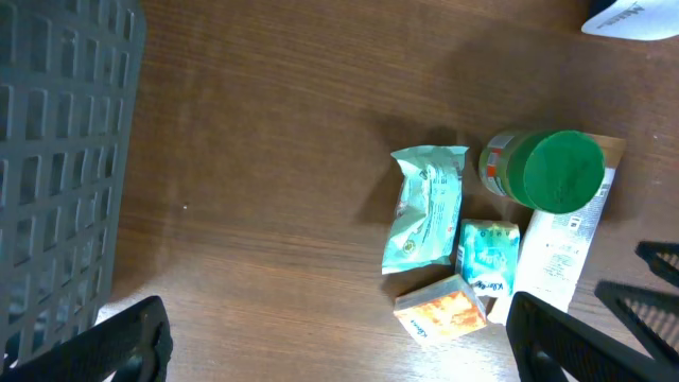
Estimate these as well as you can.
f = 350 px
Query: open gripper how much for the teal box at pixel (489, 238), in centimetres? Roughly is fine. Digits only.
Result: 6
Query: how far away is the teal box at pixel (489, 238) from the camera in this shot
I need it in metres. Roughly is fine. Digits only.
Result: 0.33
